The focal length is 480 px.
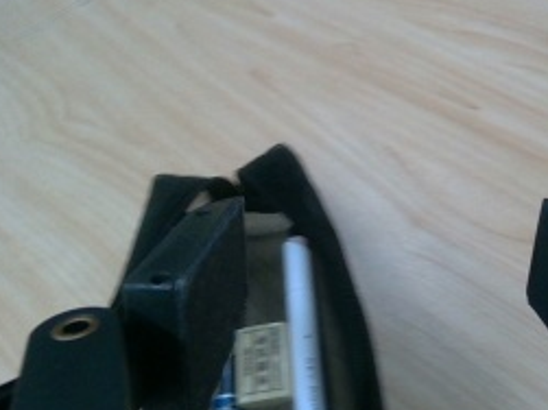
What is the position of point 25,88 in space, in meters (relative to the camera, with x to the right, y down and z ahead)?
(-0.177, -0.084, 0.371)

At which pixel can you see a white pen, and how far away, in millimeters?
(304, 352), 201 millimeters

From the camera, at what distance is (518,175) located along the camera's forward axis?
24.1 centimetres

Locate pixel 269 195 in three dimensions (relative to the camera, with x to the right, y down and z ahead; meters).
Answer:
(-0.001, -0.004, 0.182)

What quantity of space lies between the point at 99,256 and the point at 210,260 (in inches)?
8.06

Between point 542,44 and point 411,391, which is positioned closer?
point 411,391

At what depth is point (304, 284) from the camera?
0.22m

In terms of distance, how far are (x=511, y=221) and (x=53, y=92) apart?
0.32 metres

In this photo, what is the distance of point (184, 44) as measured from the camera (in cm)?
36.6

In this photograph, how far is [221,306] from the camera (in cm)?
8.7

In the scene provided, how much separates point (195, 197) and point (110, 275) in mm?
94

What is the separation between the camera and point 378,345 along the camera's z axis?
20.7 cm

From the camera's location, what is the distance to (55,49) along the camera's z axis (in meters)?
0.39

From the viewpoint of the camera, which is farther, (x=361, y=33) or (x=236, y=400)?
(x=361, y=33)

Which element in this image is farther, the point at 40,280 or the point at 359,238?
the point at 40,280

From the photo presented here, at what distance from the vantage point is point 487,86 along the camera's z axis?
28.3 centimetres

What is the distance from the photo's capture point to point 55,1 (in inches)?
17.23

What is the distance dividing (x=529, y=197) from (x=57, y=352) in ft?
0.76
